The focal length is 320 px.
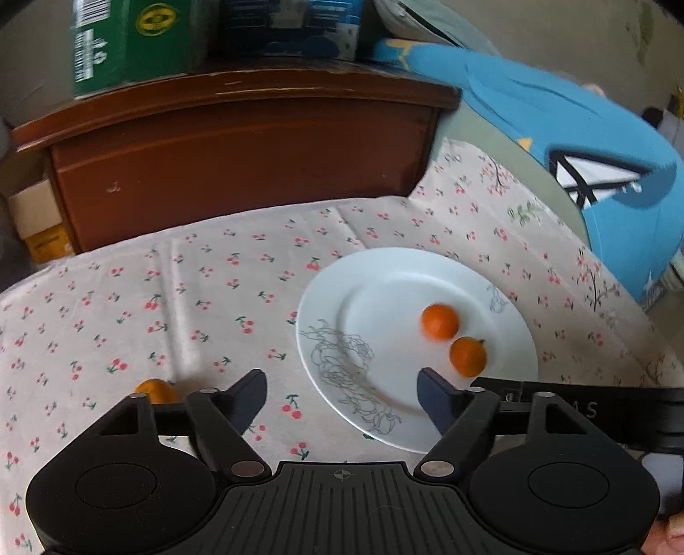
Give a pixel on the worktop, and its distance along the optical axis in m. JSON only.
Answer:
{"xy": [204, 275], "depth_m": 0.278}

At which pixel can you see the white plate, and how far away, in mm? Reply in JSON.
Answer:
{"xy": [326, 301], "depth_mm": 262}

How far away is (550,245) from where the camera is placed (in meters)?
0.28

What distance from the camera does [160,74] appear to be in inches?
7.97

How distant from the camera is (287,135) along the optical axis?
31.0 cm

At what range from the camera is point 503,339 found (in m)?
0.26

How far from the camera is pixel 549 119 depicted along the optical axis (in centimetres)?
24.7

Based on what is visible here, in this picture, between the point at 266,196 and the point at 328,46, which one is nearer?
the point at 266,196

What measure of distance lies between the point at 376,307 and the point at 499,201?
0.19m

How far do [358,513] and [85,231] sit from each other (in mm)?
364

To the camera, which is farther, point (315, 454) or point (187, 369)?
point (187, 369)

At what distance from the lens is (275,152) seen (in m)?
0.32

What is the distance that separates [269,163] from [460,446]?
32.3 cm

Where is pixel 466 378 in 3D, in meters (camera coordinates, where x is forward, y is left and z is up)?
(0.227, -0.096, -0.077)

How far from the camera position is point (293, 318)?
0.847 ft

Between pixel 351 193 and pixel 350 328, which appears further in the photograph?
pixel 351 193

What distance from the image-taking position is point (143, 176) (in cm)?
26.5

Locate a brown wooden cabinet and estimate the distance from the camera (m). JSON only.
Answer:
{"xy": [239, 171], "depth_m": 0.314}

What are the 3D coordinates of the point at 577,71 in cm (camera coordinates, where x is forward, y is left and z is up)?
(73.6, -82.3, 74.8)

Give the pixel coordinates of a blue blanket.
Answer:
[603, 140]

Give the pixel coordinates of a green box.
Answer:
(122, 41)

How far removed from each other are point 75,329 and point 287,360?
19.7 cm
